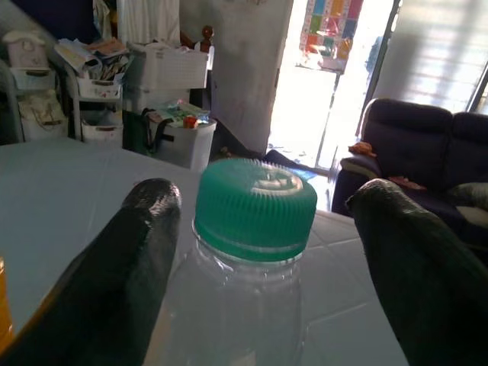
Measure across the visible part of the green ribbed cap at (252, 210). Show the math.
Physical span ≈ 3.5 cm
Edge pixels: (198, 194), (310, 227)
Apparent span = sqrt((310 - 198)^2 + (227 - 194)^2) = 117 px
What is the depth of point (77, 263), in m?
0.06
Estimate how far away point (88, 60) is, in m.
1.36
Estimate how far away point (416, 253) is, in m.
0.07
